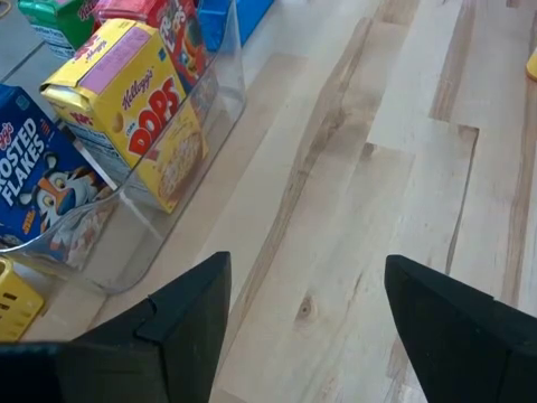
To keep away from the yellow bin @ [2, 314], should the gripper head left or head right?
right
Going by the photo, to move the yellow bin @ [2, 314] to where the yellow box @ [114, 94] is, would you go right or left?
right
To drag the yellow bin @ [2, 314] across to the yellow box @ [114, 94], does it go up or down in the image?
up
